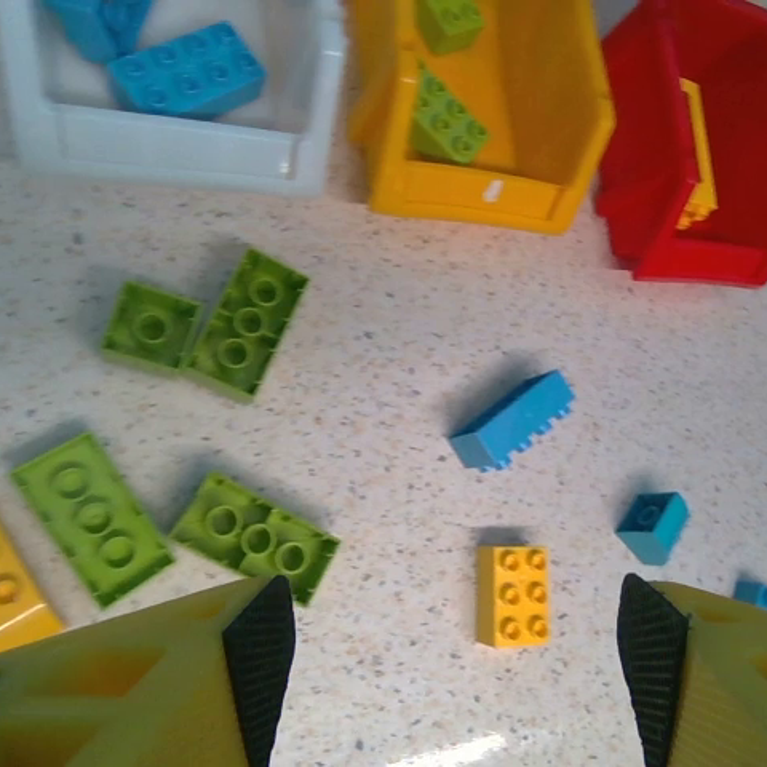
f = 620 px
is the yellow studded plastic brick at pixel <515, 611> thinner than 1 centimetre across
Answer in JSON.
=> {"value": false}
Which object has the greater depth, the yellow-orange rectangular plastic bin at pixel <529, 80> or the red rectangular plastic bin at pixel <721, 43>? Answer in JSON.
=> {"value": "red rectangular plastic bin"}
